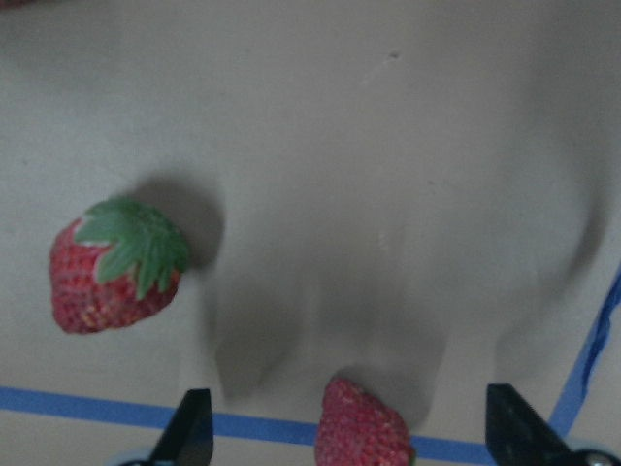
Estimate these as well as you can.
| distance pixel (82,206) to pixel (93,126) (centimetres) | 2.3 |
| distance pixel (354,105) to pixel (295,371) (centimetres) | 8.8 |
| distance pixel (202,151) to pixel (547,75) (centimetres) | 9.7 |
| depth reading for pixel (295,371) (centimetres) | 15.1 |
